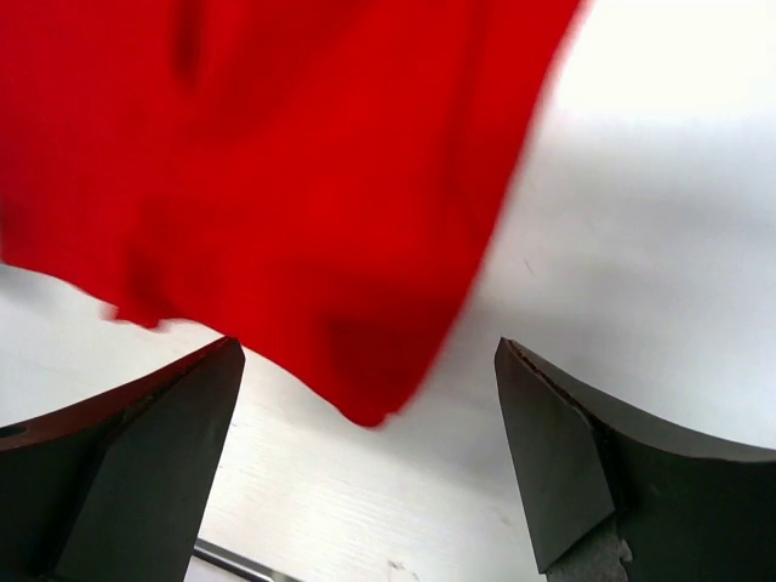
(1) Gripper needs to go left or right to reach the red cloth at (279, 175)?
Solution: left
(2) Along the gripper's axis, how far is the red cloth at (279, 175) ahead of the jaws in cm?
Solution: 6.9
